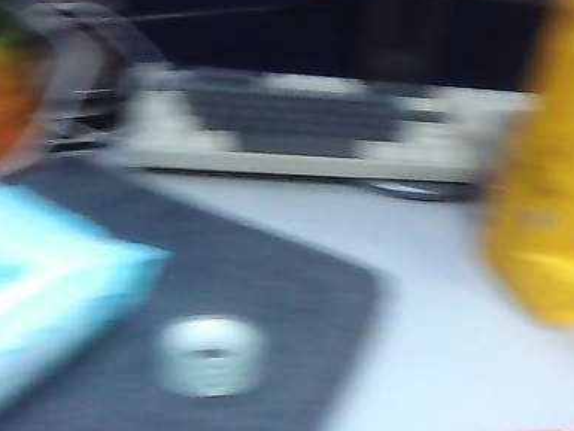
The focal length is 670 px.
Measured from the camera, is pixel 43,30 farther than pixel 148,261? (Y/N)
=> Y
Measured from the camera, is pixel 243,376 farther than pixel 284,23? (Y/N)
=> N
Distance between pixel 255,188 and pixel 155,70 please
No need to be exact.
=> 15 cm
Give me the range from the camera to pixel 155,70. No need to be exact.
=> 64 cm
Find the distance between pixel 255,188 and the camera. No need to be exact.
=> 58 cm
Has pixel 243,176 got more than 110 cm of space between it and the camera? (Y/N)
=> N
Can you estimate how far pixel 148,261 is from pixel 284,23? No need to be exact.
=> 34 cm
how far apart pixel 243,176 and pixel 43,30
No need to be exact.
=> 19 cm
